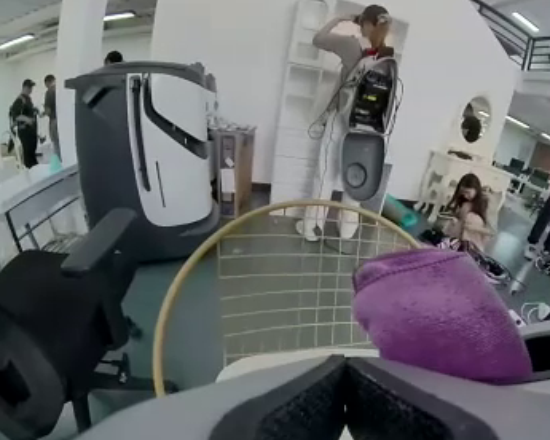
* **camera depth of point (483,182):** 6 feet
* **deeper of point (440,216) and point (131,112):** point (440,216)
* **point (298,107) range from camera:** 7 feet
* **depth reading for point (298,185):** 6 feet
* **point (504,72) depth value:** 6 feet
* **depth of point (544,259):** 5 feet
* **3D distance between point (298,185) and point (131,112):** 4 feet
